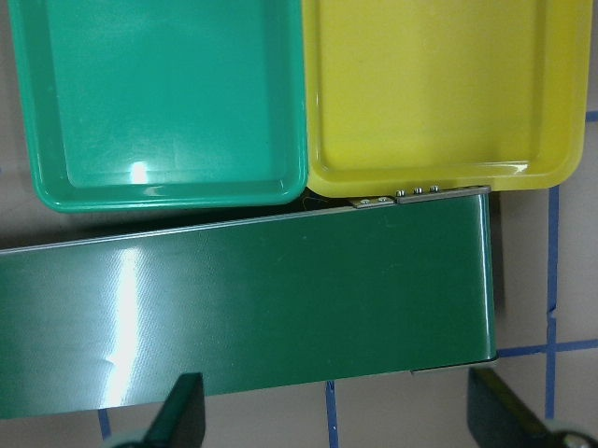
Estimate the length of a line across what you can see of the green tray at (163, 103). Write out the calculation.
Physical span ≈ 25.0 cm
Edge pixels: (22, 106), (303, 96)
Span in the image = sqrt((303 - 22)^2 + (106 - 96)^2) = 281 px
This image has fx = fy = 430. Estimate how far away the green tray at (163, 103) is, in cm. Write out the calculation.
Distance = focal length * physical span / span in the image = 430 * 25.0 / 281 = 38.3 cm
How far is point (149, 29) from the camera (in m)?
0.393
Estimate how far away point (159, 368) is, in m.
0.382
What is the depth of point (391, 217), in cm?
36.3
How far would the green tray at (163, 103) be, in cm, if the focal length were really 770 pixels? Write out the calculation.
Distance = focal length * physical span / span in the image = 770 * 25.0 / 281 = 68.5 cm
